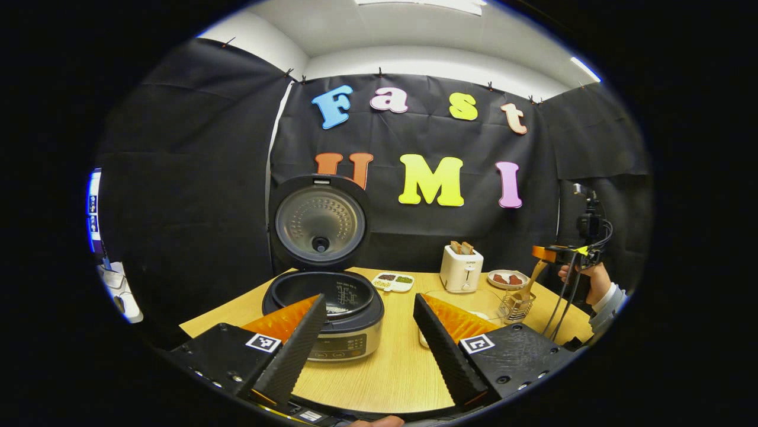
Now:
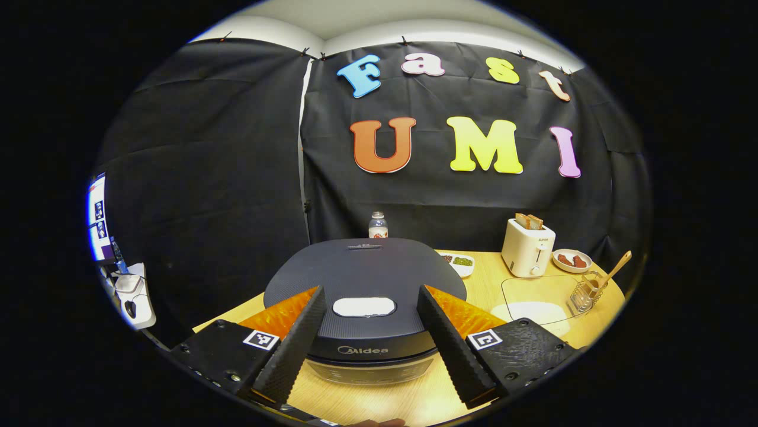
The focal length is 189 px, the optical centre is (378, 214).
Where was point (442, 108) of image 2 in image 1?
[397, 146]
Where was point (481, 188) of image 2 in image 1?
[424, 218]
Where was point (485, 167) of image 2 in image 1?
[429, 201]
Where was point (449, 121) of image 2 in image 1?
[402, 158]
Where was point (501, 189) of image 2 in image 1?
[442, 219]
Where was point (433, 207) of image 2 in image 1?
[380, 234]
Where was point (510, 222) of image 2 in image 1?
[446, 248]
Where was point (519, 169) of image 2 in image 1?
[460, 202]
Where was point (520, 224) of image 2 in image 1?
[453, 250]
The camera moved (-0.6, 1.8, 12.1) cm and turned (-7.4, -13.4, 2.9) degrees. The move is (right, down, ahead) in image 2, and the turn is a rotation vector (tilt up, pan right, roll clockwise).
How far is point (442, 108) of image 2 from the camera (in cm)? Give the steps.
Same point in image 1: (397, 146)
Lens distortion: too large to triangulate
Depth by eye ≈ 68.5 cm
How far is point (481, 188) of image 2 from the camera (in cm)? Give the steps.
Same point in image 1: (424, 218)
Lens distortion: too large to triangulate
Depth by eye ≈ 70.4 cm
